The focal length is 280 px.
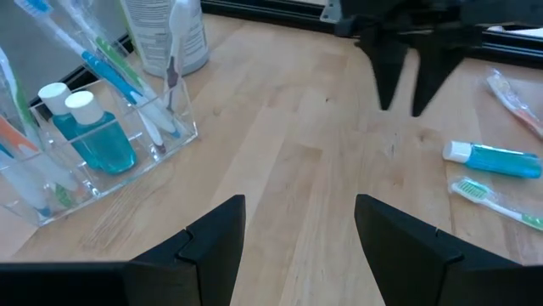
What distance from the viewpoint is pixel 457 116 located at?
361 mm

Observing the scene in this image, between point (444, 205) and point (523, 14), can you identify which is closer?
point (523, 14)

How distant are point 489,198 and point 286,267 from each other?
0.217 metres

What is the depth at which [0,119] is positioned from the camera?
0.212m

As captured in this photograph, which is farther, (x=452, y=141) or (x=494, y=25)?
(x=452, y=141)

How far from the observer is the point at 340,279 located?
0.230 meters

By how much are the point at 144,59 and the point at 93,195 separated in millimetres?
211

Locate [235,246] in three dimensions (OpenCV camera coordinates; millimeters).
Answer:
(-12, 29, 89)

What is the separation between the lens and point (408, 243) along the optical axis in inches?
2.77

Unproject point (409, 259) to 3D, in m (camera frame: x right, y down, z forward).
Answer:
(0.035, 0.027, 0.070)

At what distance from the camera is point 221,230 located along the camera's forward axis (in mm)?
75

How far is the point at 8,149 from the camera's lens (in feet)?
0.694

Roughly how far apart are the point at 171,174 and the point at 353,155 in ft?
0.670

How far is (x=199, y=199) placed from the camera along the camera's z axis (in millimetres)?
278

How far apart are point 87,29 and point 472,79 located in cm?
49.7

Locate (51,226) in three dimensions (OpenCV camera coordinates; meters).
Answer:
(-0.210, 0.066, 0.257)

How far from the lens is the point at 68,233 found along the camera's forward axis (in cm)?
25.3

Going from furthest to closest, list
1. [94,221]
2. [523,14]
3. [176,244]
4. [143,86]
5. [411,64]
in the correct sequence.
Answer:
[411,64] → [143,86] → [94,221] → [523,14] → [176,244]

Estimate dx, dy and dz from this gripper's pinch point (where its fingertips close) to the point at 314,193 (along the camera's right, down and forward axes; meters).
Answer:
(0.032, 0.019, 0.174)

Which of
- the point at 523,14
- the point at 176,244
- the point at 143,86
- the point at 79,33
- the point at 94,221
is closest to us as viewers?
the point at 176,244

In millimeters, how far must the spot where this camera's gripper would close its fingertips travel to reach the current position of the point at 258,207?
168

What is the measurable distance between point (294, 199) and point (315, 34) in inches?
13.64

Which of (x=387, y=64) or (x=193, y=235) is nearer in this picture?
(x=193, y=235)

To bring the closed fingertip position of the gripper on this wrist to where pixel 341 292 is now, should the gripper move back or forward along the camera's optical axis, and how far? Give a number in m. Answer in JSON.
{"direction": "forward", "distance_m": 0.113}

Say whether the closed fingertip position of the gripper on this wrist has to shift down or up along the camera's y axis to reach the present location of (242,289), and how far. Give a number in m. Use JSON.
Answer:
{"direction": "down", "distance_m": 0.090}

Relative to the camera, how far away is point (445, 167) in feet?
1.004

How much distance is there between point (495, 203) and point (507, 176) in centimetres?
5.0
